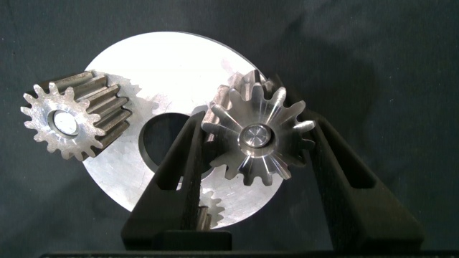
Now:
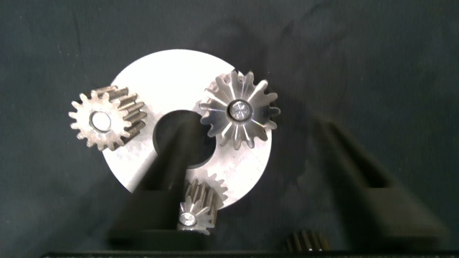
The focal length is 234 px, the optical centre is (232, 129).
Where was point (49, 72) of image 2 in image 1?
out of view
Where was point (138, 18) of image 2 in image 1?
out of view
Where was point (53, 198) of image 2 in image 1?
[12, 200]
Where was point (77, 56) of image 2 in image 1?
[15, 42]
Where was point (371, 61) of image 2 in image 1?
[410, 79]
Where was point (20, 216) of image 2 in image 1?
out of view
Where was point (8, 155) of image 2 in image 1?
out of view
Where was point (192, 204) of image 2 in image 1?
hidden
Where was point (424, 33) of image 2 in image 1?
out of view
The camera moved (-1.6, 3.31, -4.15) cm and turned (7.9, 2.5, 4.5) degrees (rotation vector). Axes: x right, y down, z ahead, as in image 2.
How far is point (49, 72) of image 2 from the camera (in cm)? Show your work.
Match in image 1: out of view, so can't triangulate
Depth by eye ≈ 17.6 cm
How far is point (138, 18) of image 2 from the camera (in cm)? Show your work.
Match in image 1: out of view, so can't triangulate
Depth by eye ≈ 16.4 cm
